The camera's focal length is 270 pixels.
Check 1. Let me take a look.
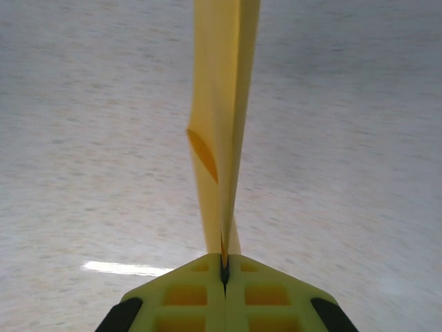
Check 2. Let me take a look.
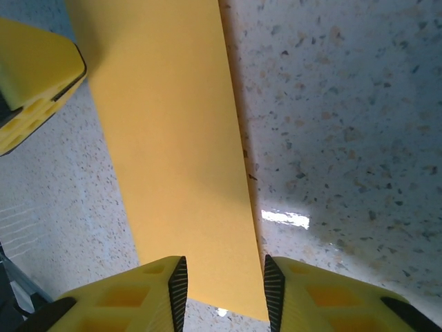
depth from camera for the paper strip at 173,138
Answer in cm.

13.5 centimetres

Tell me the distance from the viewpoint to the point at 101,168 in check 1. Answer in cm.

26.6 centimetres

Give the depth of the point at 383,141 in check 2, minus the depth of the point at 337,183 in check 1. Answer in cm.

-17.7 centimetres

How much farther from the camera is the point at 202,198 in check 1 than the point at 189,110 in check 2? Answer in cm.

14.0 centimetres

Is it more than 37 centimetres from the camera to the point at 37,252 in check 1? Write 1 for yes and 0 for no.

0

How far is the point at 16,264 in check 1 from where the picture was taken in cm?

27.7 centimetres

